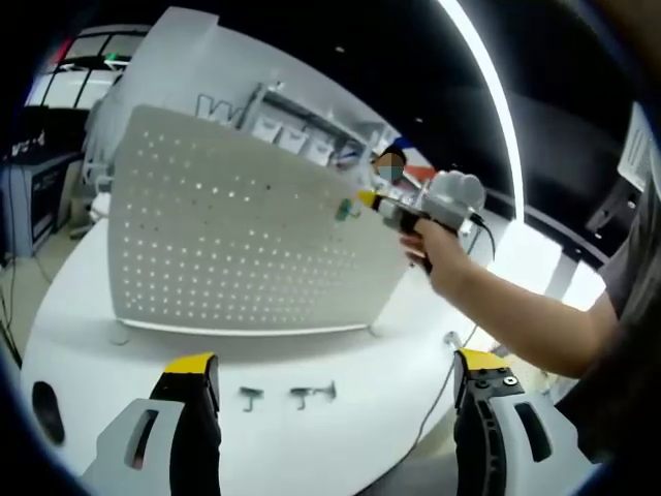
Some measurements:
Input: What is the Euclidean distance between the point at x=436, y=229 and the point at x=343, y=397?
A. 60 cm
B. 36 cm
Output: B
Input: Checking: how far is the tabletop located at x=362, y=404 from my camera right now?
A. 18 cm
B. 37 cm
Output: B
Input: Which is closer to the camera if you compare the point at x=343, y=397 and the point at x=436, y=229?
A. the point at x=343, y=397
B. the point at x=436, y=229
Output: B
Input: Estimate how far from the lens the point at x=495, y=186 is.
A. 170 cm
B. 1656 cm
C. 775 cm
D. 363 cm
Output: D
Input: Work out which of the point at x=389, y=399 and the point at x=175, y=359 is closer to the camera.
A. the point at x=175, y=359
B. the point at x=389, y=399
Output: A
